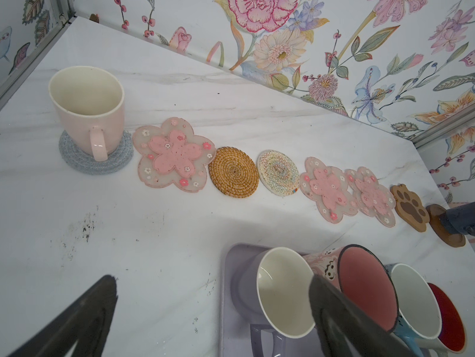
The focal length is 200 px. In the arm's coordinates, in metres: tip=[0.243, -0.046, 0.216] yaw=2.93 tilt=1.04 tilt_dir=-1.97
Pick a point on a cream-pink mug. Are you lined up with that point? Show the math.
Cream-pink mug: pixel (86, 91)
Where the gripper would land if lowered straight down: (162, 300)
Offset right in the picture ≈ -0.140 m
Offset up in the picture ≈ 0.233 m
Picture right, in the arm's axes = (cos(yaw), sin(yaw)) = (cos(2.93), sin(2.93)) = (-0.978, 0.210)
Picture up, in the arm's axes = (-sin(yaw), cos(yaw)) = (-0.210, -0.978)
Move = offset right × picture right + offset up × picture up = -0.140 × (-0.978, 0.210) + 0.233 × (-0.210, -0.978) = (0.088, -0.257) m
New position = tip + move = (0.243, -0.046) + (0.088, -0.257) = (0.331, -0.303) m
Length of the move = √(0.088² + (-0.257)²) = 0.272 m
Lined up (within 0.02 m)? 0.272 ≥ 0.02, so no
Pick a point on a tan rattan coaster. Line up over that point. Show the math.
Tan rattan coaster: pixel (232, 169)
Where the gripper would land if lowered straight down: (162, 300)
Offset right in the picture ≈ 0.112 m
Offset up in the picture ≈ 0.209 m
Picture right, in the arm's axes = (cos(yaw), sin(yaw)) = (cos(2.93), sin(2.93)) = (-0.978, 0.210)
Picture up, in the arm's axes = (-sin(yaw), cos(yaw)) = (-0.210, -0.978)
Move = offset right × picture right + offset up × picture up = 0.112 × (-0.978, 0.210) + 0.209 × (-0.210, -0.978) = (-0.153, -0.181) m
New position = tip + move = (0.243, -0.046) + (-0.153, -0.181) = (0.090, -0.227) m
Length of the move = √((-0.153)² + (-0.181)²) = 0.237 m
Lined up already (within 0.02 m)? 0.237 ≥ 0.02, so no
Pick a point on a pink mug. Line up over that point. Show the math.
Pink mug: pixel (379, 301)
Where the gripper would land if lowered straight down: (162, 300)
Offset right in the picture ≈ 0.250 m
Offset up in the picture ≈ -0.006 m
Picture right, in the arm's axes = (cos(yaw), sin(yaw)) = (cos(2.93), sin(2.93)) = (-0.978, 0.210)
Picture up, in the arm's axes = (-sin(yaw), cos(yaw)) = (-0.210, -0.978)
Move = offset right × picture right + offset up × picture up = 0.250 × (-0.978, 0.210) + (-0.006) × (-0.210, -0.978) = (-0.243, 0.058) m
New position = tip + move = (0.243, -0.046) + (-0.243, 0.058) = (0.000, 0.012) m
Length of the move = √((-0.243)² + 0.058²) = 0.250 m
Lined up already (within 0.02 m)? 0.250 ≥ 0.02, so no
